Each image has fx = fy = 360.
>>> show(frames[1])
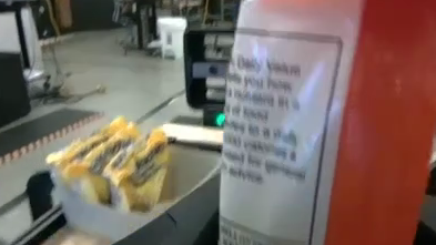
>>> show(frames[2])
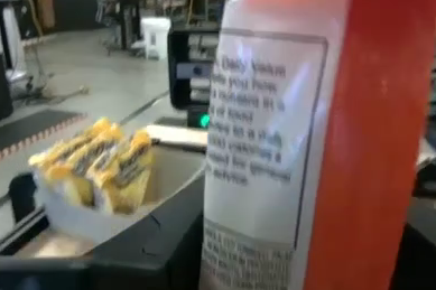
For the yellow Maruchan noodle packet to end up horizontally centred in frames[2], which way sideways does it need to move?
right
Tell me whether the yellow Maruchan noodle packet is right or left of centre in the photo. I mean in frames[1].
left
